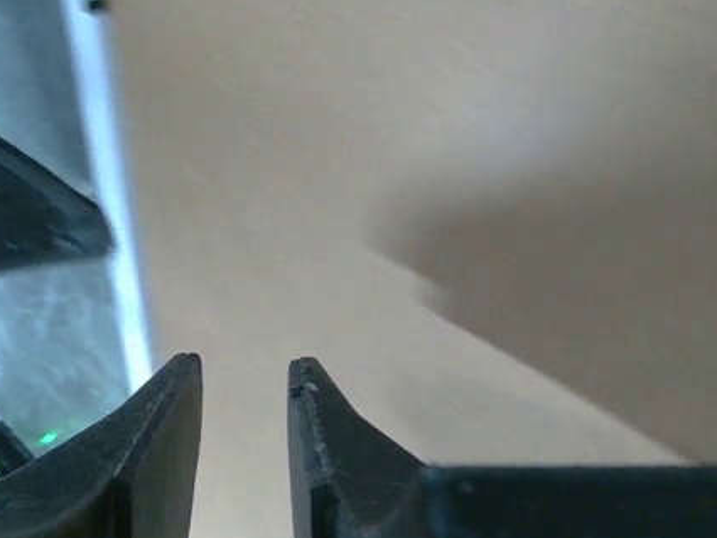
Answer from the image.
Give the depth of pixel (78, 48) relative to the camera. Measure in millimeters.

Close to 232 millimeters.

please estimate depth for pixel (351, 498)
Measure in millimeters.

Around 74 millimeters.

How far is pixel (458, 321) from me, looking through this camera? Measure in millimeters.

174 millimeters or so.

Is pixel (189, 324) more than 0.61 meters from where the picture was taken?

nope

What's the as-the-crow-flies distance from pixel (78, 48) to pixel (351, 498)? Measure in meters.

About 0.207 meters.

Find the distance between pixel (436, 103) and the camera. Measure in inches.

Around 6.1 inches.

